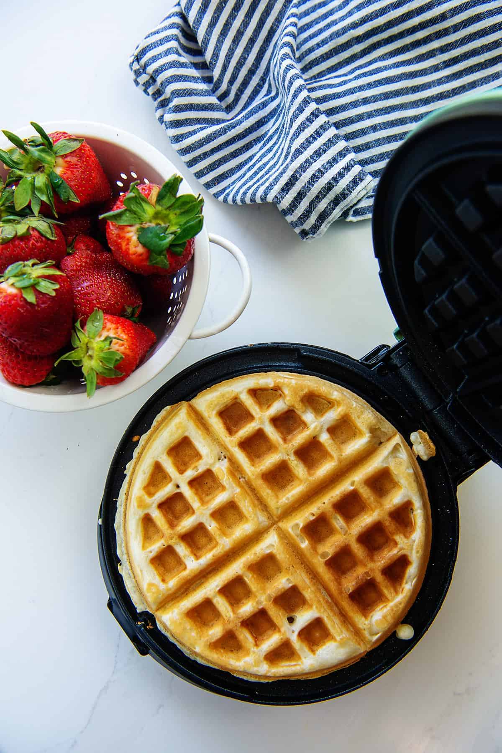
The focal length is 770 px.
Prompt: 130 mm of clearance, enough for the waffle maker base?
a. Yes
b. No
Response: b

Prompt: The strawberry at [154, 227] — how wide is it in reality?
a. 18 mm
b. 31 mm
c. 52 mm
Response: c

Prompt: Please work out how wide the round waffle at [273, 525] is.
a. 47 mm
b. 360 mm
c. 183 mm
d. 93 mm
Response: c

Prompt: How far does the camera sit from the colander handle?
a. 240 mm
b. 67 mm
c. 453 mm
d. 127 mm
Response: c

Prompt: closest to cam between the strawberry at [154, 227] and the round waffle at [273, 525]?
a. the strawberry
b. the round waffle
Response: a

